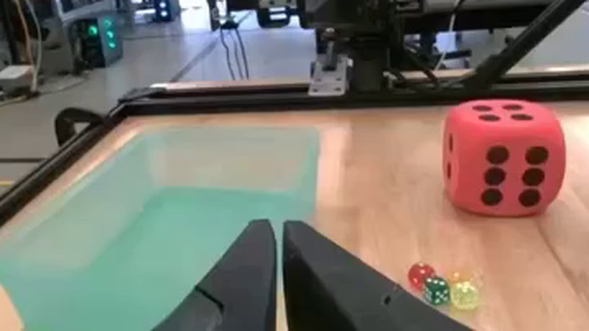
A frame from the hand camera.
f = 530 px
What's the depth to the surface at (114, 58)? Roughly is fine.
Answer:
Approximately 187 inches.
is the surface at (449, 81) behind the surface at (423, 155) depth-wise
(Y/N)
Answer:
Y.
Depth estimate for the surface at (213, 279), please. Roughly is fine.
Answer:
Roughly 3 inches from the viewpoint.
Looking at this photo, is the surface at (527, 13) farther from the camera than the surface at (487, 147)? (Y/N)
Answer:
Y.
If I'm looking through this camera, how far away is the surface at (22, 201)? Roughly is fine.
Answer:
The camera is 21 inches from the surface at (22, 201).
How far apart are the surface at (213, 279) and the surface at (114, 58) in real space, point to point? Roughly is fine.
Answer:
roughly 199 inches
